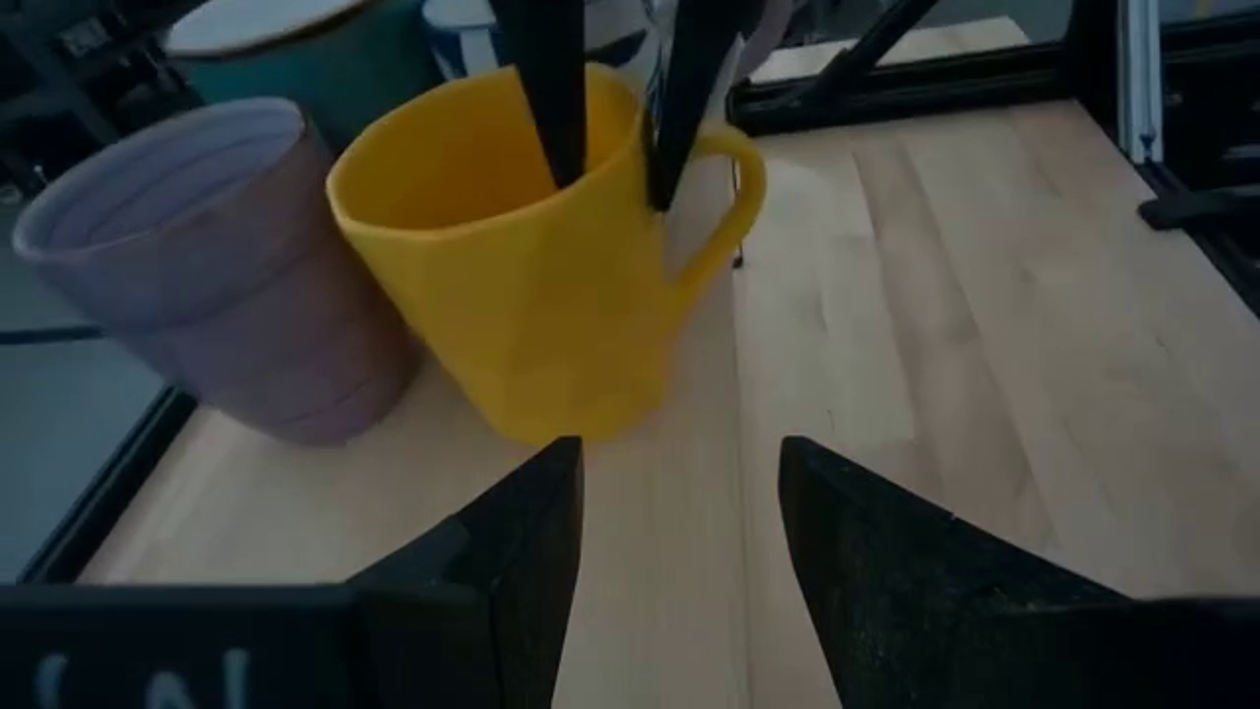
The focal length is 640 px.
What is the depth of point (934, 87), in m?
0.577
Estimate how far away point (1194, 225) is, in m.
0.426
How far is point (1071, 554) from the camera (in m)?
0.301
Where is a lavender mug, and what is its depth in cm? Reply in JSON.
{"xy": [217, 257], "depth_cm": 16.5}
